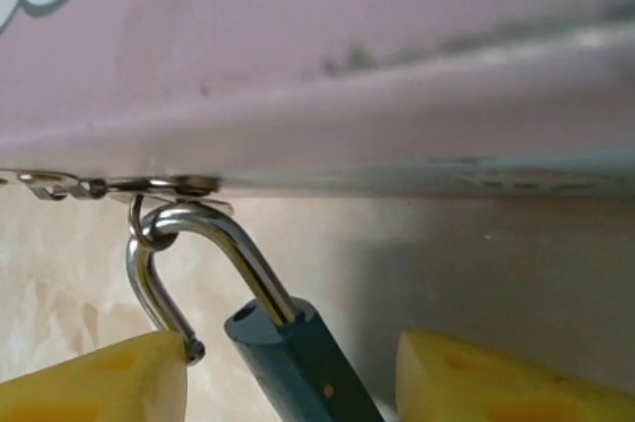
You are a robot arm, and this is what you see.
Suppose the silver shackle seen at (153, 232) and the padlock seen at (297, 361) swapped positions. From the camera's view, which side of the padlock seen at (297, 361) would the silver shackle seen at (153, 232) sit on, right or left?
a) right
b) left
a)
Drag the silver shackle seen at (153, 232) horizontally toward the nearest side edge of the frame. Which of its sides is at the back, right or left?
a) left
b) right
b)
